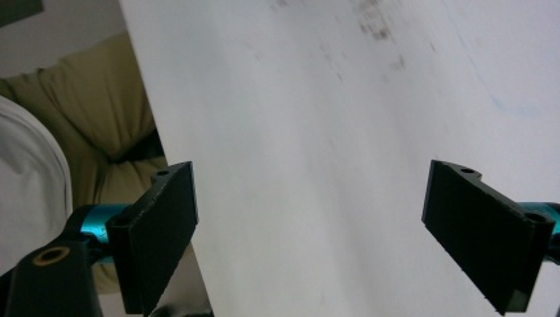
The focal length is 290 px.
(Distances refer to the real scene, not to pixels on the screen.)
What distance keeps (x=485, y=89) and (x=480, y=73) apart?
0.049ft

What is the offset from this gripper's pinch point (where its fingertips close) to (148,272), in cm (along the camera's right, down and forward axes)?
(-4.1, 2.1, -4.3)

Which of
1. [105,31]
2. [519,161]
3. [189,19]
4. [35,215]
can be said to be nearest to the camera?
[519,161]

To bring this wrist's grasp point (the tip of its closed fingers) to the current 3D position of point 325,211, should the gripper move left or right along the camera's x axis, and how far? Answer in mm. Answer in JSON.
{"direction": "right", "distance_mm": 32}

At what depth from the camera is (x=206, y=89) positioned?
0.287 metres

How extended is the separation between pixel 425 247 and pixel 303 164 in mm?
127

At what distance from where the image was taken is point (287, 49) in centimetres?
28.1

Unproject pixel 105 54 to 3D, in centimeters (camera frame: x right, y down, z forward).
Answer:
(-28.5, -16.9, 46.5)

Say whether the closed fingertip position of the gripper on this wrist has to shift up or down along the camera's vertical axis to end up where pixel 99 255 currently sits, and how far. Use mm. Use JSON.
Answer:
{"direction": "down", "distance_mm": 17}

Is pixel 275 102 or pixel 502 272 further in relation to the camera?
pixel 275 102

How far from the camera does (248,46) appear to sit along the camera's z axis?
28.6cm

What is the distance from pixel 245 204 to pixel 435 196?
7.59 inches

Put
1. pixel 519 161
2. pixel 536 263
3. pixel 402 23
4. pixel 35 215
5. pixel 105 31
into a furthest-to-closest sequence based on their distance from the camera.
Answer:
pixel 105 31, pixel 35 215, pixel 402 23, pixel 519 161, pixel 536 263

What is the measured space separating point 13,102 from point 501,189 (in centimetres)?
60.8

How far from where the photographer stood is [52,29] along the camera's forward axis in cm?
128.8

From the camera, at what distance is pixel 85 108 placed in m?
0.449

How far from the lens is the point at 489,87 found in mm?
251

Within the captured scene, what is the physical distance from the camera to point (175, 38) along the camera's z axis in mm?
299

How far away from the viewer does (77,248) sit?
60mm

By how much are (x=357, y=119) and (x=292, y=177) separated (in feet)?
0.262

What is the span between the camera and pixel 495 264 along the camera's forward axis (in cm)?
7.2

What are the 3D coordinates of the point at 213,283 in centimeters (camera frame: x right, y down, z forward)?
(-6.1, 11.6, 26.4)

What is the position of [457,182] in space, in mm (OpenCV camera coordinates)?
(54, 8, 86)

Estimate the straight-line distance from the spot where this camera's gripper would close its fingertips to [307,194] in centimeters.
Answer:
15.3

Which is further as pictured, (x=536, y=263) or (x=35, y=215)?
(x=35, y=215)

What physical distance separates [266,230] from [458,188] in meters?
0.198
